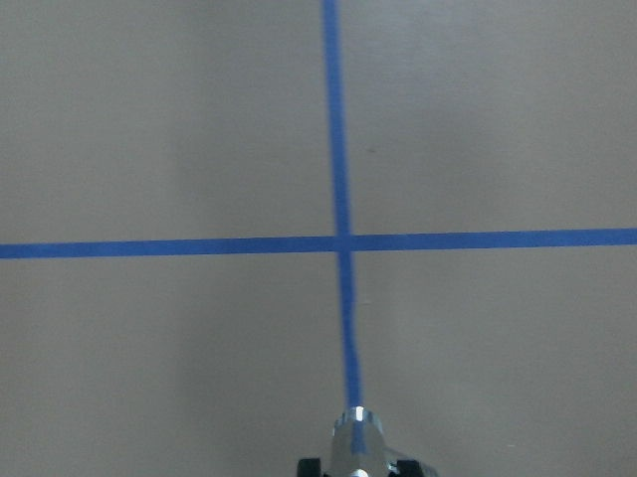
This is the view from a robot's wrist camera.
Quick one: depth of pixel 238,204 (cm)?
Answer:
Close to 29.1 centimetres.
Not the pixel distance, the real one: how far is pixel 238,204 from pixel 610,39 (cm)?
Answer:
My estimate is 24.3 centimetres.
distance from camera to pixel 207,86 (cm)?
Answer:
Close to 28.9 centimetres.
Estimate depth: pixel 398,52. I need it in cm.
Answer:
It's 27.9 centimetres away.
